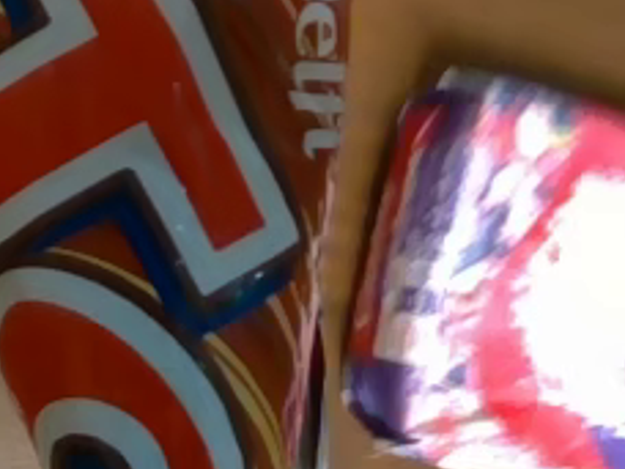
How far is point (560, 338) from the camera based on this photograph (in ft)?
1.01

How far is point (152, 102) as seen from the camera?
0.07 meters

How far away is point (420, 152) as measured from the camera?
315mm

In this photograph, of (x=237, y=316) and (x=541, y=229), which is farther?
(x=541, y=229)

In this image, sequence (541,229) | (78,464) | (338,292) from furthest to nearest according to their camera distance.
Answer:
(338,292), (541,229), (78,464)

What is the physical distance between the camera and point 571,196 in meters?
0.31

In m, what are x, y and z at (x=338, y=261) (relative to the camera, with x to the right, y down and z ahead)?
(0.008, 0.010, 0.335)

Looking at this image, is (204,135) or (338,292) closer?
(204,135)

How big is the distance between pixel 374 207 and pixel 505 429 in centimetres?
9.4

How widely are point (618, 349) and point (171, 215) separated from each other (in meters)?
0.28

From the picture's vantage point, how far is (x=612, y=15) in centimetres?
39.2

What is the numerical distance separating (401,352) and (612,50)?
0.582ft

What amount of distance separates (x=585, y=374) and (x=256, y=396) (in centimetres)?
26.5

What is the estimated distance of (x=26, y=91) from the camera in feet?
0.21

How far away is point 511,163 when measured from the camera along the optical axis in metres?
0.30

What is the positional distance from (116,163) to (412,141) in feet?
0.86

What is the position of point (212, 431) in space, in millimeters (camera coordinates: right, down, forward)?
(-7, 14, 64)

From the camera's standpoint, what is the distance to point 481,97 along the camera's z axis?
1.013 ft

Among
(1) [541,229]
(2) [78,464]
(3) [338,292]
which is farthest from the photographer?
(3) [338,292]

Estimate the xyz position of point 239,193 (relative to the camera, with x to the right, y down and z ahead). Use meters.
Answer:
(-0.006, -0.003, 0.066)

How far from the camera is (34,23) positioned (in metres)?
0.06
